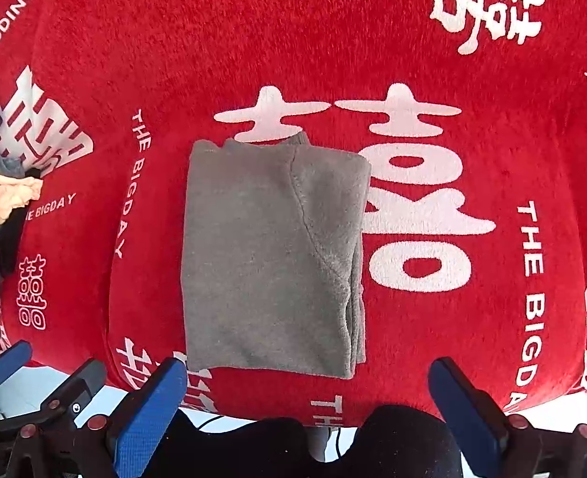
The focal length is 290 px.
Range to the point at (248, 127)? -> That's 41.5 centimeters.
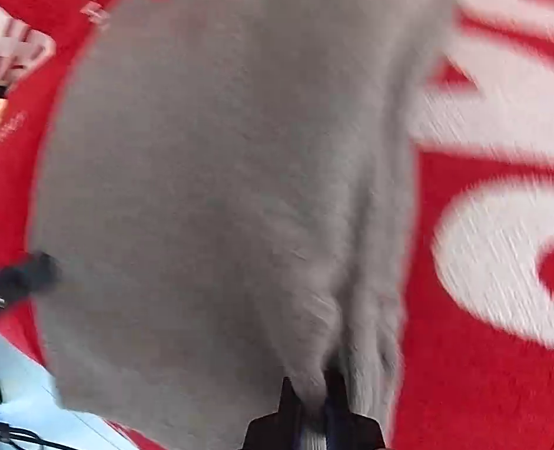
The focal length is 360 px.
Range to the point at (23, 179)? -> That's 40.6 centimeters.
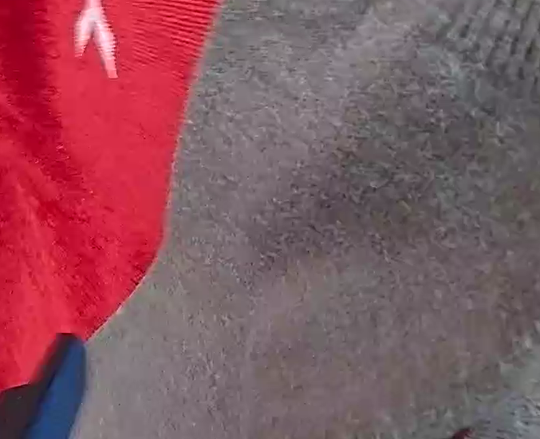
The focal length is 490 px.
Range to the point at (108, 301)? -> That's 22.6 centimeters.
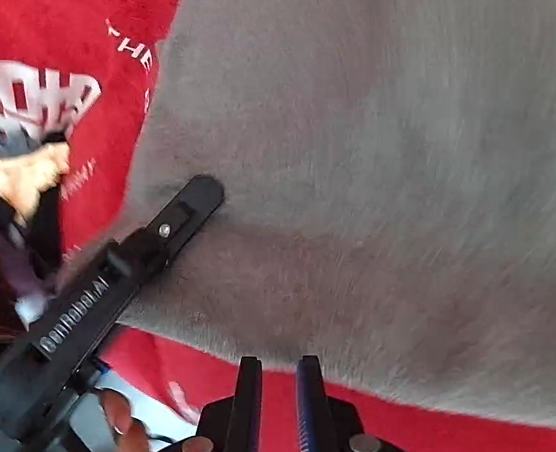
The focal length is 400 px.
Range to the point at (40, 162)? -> That's 70.3 centimeters.
